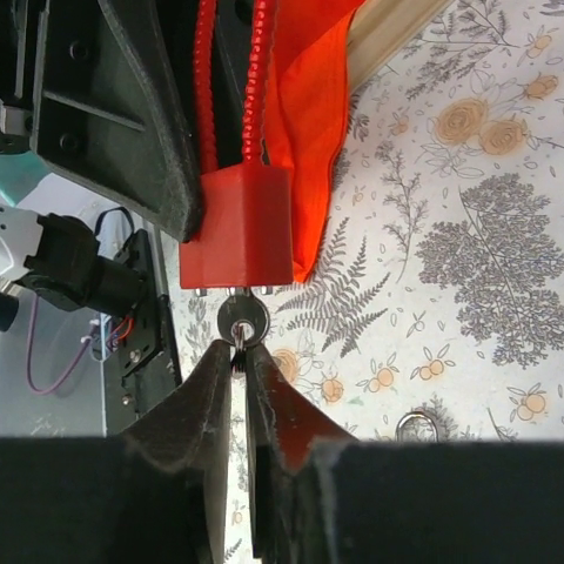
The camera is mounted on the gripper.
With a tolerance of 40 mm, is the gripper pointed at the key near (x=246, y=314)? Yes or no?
Yes.
